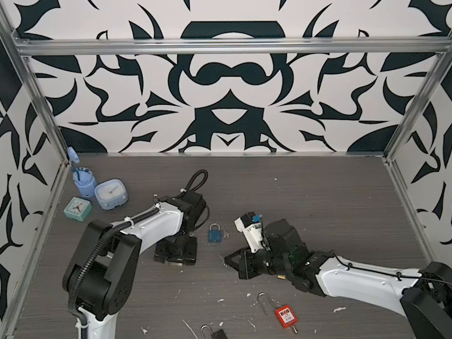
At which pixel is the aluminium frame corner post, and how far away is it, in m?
(22, 60), 0.970 m
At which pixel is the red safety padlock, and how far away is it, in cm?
(284, 314), 86.2 cm
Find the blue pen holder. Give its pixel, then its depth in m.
(85, 181), 1.061 m
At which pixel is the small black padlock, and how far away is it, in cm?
(219, 337), 83.9 cm
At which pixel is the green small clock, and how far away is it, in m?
(76, 208), 1.057 m
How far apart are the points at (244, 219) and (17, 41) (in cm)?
77.8
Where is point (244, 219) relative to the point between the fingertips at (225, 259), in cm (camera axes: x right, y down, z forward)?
4.4, -10.6, -5.9
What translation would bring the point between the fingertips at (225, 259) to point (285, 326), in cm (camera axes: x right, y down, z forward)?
15.0, 16.3, -1.5
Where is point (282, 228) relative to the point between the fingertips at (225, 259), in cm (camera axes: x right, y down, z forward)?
11.2, -9.7, -16.6
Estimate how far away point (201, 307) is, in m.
0.900
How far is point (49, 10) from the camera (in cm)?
89.0
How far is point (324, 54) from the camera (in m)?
1.009
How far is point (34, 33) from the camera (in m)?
0.952
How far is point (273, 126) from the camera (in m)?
1.201
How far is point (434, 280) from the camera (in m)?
0.516
